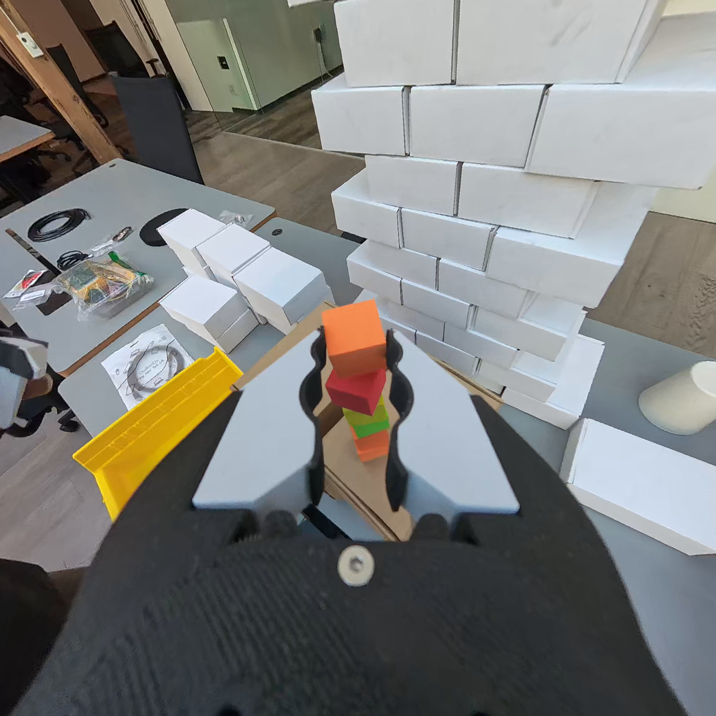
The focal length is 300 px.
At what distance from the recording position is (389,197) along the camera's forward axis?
0.341m

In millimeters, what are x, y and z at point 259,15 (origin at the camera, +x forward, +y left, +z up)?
(3283, 1074, 3747)

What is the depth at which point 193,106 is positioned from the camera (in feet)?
14.613

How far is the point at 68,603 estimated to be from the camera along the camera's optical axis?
11.08 inches

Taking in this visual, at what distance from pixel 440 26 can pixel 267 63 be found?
488.0 cm

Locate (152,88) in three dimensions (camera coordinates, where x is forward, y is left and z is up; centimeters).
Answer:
(114.3, 78.3, 102.5)

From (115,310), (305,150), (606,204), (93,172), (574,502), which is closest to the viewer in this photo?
(574,502)

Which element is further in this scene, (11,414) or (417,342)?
(417,342)

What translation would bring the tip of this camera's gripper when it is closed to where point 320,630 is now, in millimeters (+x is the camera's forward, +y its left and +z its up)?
(-110, 5, -53)

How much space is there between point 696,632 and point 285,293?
0.697 m

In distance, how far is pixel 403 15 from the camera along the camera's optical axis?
0.219m

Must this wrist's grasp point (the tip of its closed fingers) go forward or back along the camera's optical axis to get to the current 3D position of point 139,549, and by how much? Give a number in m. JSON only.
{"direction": "back", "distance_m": 0.097}

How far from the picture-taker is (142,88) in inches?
46.10

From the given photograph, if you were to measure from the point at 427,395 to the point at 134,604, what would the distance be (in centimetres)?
7.7

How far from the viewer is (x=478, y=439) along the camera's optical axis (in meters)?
0.077

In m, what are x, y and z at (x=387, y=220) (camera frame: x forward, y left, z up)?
(0.361, -0.035, 0.165)

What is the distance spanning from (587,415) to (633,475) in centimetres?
11.5

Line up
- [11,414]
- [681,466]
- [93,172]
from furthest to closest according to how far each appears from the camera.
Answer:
[93,172], [681,466], [11,414]

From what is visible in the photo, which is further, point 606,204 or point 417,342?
point 417,342

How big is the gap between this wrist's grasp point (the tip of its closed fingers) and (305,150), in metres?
3.625

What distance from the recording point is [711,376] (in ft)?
1.317

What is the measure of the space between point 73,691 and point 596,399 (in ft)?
2.093

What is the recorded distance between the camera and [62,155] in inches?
157.17

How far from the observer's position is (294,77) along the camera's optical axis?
391.8cm

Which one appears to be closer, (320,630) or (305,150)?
(320,630)

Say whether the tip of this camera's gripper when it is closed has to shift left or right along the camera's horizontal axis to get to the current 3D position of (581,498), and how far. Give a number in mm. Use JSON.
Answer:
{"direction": "right", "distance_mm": 307}

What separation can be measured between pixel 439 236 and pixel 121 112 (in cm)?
665.6
